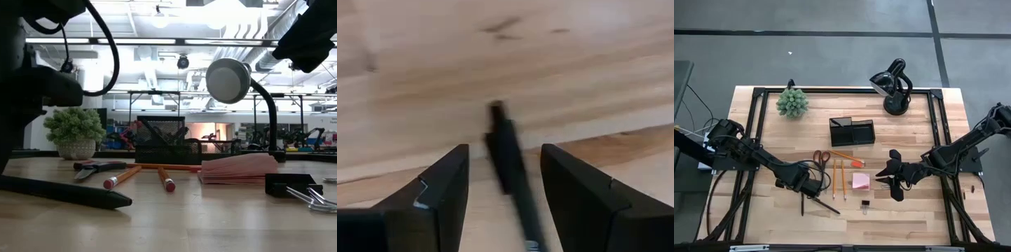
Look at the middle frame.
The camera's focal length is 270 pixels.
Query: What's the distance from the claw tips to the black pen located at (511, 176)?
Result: 8 mm.
